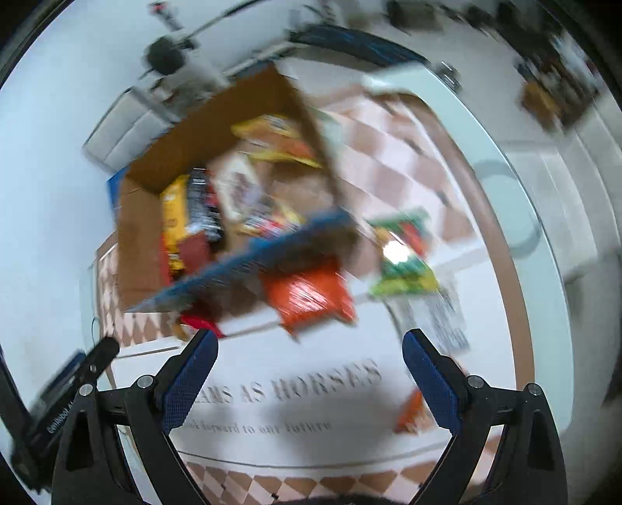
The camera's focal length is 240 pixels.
**Is the orange packet @ (311,297) less than 11 cm out from the lens?**
no

**How far is the point at (185,261) from me, looking through this camera?**
~32.0 cm

**What's the camera's distance to the point at (491,327)?**
~22.1 cm

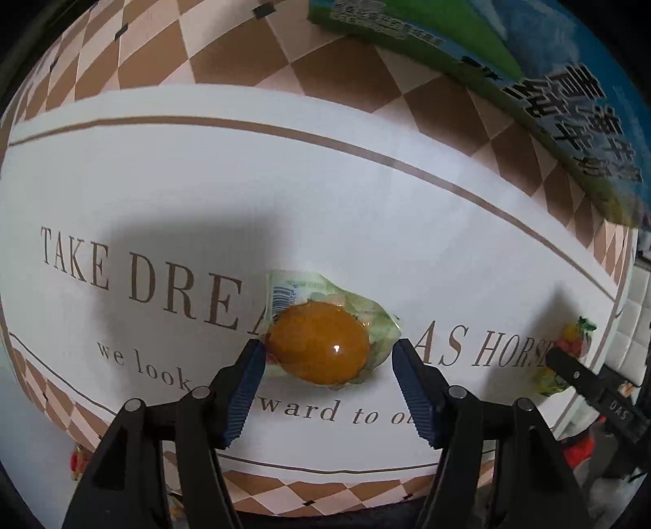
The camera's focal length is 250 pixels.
**Is the point at (337,222) less than 15 cm out from the lens?**
yes

**How far is the wrapped orange jelly @ (319,350) from me, looking through this camera?**
~10.2 cm

**What's the camera's distance to the lettered tablecloth @ (203,195)?**
~9.4 cm

